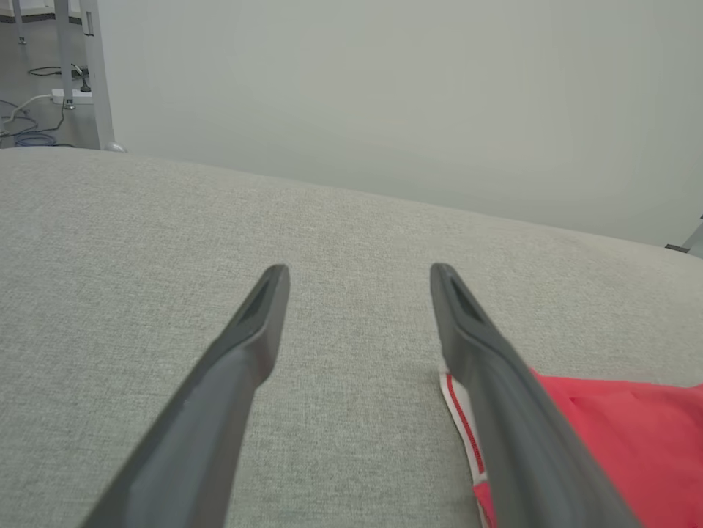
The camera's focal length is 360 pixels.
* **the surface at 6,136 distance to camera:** 41 in
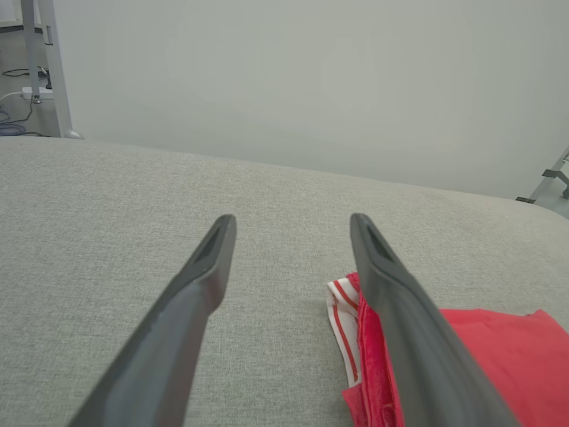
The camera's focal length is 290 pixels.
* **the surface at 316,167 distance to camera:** 28 in
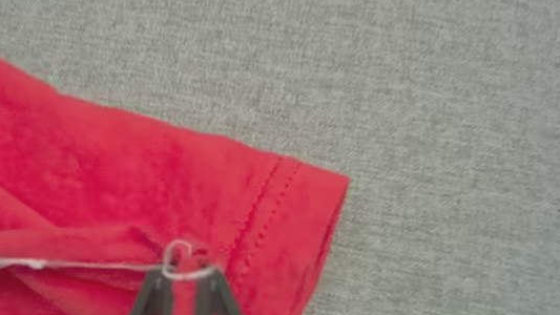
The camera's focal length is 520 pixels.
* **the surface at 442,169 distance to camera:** 6 in
